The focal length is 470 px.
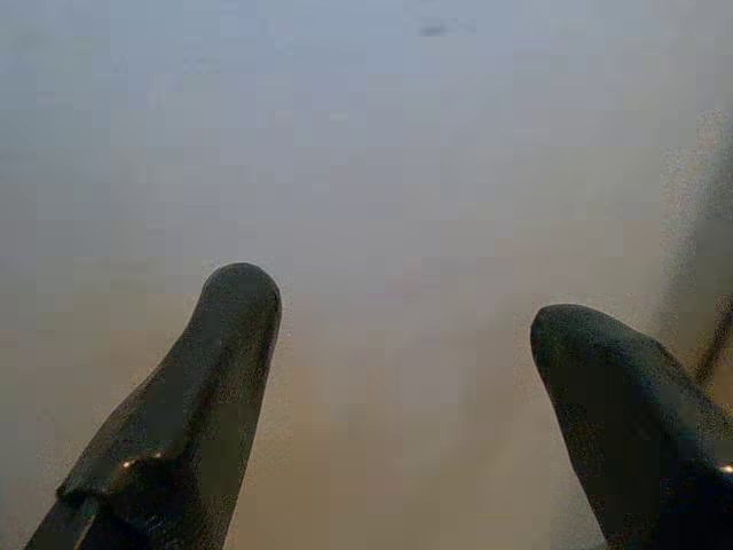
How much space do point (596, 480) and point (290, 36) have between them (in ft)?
0.69

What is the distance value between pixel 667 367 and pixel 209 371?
68 mm

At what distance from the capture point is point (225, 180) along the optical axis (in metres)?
0.23

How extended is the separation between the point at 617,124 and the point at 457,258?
0.14 meters

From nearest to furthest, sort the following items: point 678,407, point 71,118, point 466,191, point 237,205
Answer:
point 678,407 → point 71,118 → point 237,205 → point 466,191

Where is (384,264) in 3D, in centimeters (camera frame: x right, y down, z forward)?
(0.9, -0.7, 29.7)

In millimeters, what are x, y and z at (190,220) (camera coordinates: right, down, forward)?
(-89, -28, 234)

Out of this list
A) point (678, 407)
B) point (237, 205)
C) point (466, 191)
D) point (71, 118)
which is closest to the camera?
point (678, 407)

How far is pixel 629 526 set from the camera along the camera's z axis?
7.0 centimetres

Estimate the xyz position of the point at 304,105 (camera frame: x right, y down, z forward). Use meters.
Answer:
(-0.032, -0.083, 0.229)

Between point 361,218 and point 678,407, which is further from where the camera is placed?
point 361,218

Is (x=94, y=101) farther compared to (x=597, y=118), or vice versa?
(x=597, y=118)

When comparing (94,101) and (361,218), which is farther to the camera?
(361,218)

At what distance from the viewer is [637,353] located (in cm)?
7.3

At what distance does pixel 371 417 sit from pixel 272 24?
0.899ft

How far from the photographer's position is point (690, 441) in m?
0.06

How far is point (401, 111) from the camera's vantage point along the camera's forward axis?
0.25 meters

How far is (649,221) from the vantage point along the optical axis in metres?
0.38

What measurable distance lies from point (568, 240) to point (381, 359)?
16.7 cm

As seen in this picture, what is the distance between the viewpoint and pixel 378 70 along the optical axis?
23.5 cm

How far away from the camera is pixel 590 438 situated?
3.24 inches

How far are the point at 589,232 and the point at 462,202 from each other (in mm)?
125

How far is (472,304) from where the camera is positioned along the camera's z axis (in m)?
0.35
